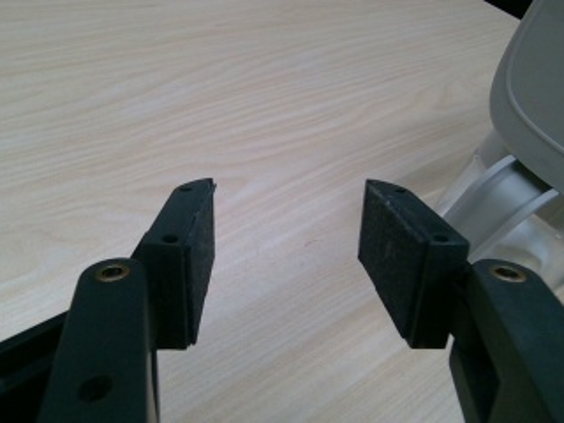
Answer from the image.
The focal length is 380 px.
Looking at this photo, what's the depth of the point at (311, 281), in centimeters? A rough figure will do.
21 centimeters
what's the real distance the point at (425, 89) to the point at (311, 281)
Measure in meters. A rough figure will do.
0.25 meters
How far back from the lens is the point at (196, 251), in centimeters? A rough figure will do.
9 centimeters
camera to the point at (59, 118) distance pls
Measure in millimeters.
249 millimeters
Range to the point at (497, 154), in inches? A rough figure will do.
7 inches
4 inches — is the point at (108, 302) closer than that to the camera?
yes
